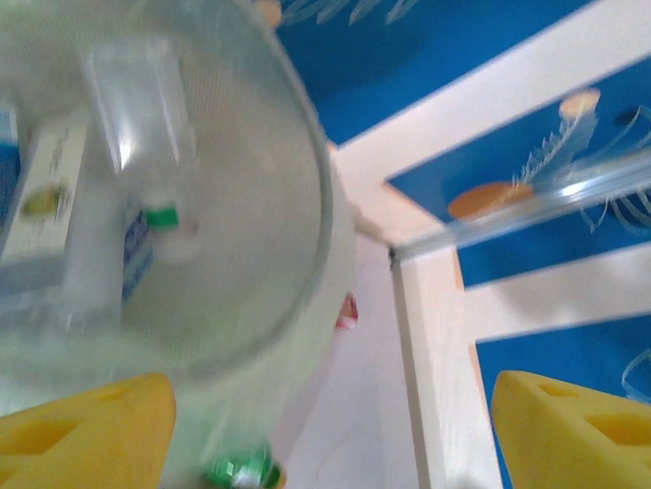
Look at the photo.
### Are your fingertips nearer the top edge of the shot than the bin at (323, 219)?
no

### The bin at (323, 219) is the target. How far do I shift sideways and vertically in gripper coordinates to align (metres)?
0.004 left; 0.027 down

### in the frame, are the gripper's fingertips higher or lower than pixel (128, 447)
higher

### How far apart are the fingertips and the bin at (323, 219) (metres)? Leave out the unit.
0.175

